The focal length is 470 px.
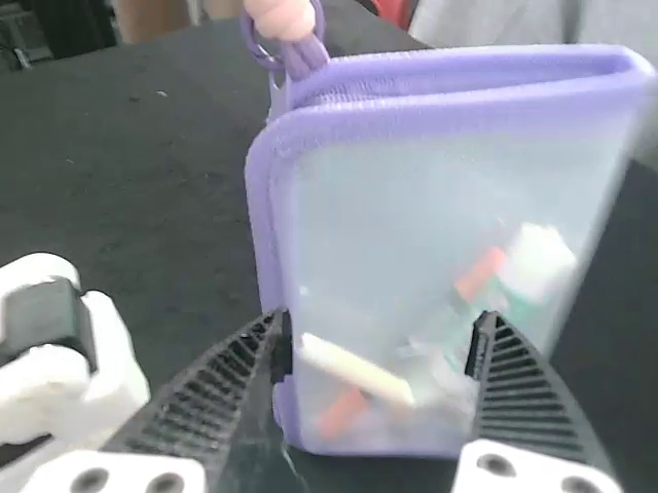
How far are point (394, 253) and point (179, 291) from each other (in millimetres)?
230

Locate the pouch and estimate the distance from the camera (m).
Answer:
(432,236), 0.172 m

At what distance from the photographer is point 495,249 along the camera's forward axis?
0.575 ft

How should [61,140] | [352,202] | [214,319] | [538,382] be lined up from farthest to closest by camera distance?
[61,140], [214,319], [352,202], [538,382]

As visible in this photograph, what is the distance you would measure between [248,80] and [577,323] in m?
0.447

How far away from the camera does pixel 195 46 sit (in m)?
0.636

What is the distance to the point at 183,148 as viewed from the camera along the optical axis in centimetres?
48.1

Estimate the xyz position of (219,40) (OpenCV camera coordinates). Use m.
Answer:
(-0.145, -0.279, 0.649)

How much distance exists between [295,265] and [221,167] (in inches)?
12.16

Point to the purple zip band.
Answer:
(452, 86)

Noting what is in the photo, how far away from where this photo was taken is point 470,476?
0.074 metres

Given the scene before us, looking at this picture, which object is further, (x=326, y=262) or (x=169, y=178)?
(x=169, y=178)

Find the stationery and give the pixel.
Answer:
(350, 375)

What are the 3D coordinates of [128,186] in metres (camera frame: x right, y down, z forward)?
(-0.185, -0.051, 0.440)

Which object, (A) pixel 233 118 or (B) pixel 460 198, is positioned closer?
(B) pixel 460 198

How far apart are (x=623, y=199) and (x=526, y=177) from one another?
34.5cm

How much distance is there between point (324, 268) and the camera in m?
0.178

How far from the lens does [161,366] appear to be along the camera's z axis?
31.3 cm

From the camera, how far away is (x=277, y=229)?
168mm

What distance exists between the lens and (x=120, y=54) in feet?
2.023
